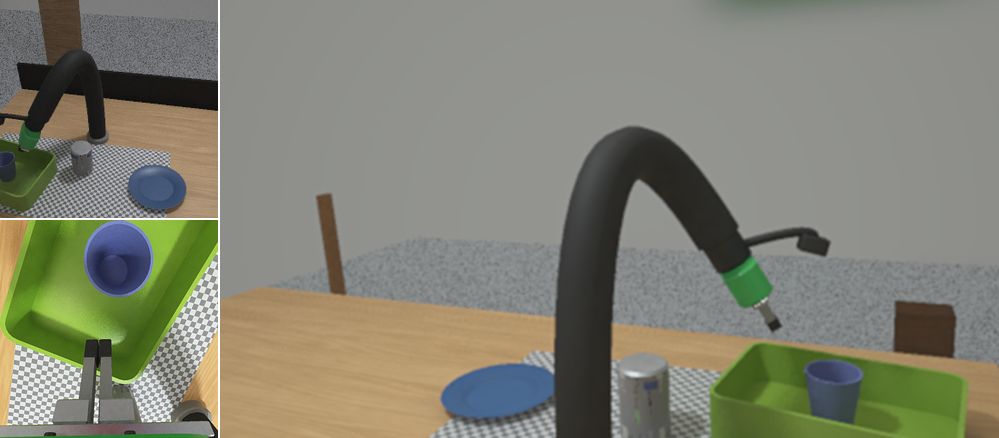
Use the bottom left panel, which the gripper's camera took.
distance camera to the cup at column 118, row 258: 22.4 centimetres
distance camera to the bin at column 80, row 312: 24.9 centimetres
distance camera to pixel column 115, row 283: 23.4 centimetres
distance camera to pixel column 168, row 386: 30.7 centimetres
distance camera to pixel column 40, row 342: 20.9 centimetres
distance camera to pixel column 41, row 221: 16.4 centimetres
